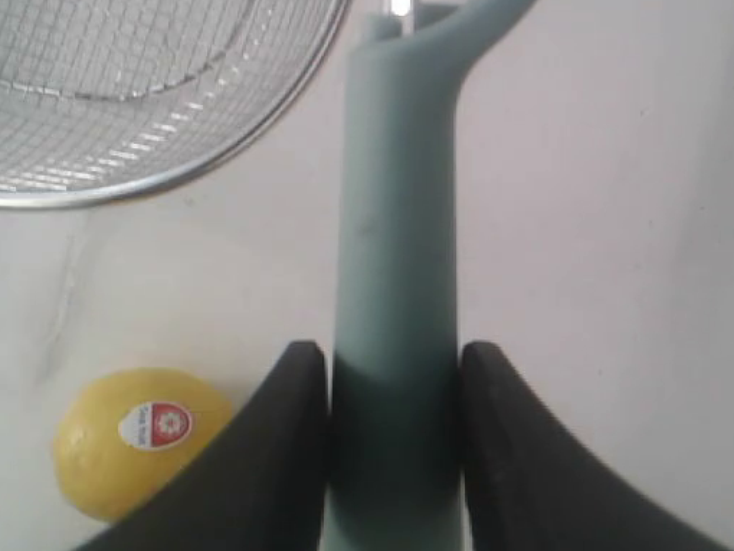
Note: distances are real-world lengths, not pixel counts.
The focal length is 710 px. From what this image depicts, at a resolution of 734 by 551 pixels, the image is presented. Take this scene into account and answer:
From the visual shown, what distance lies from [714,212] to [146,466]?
0.23 meters

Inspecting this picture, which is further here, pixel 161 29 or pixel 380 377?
pixel 161 29

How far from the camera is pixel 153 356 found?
0.30m

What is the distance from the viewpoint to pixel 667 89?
274mm

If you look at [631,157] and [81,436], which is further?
[631,157]

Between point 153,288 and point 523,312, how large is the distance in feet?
0.49

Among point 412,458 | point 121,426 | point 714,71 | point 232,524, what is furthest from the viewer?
point 714,71

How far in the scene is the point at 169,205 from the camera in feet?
0.96

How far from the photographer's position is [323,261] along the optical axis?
29.0 cm

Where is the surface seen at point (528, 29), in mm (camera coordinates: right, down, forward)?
(65, -99, 278)

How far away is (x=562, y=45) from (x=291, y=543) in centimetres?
24.0

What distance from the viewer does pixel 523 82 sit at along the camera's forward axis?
279 mm

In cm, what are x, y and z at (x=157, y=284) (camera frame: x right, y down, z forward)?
(-8.6, 0.3, 29.5)

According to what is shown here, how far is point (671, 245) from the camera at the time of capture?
27.7 centimetres

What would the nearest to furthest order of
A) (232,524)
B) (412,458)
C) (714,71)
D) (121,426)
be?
(232,524)
(412,458)
(121,426)
(714,71)

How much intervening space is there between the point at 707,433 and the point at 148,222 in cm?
23.7

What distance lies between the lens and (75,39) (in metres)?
0.29

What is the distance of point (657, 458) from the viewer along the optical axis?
0.924ft

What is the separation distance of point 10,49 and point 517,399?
0.897 feet

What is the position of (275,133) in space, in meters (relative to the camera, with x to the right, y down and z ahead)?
(-0.037, -0.058, 0.289)

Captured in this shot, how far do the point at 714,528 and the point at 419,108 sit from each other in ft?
0.81

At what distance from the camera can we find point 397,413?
111 mm

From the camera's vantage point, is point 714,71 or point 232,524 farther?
point 714,71
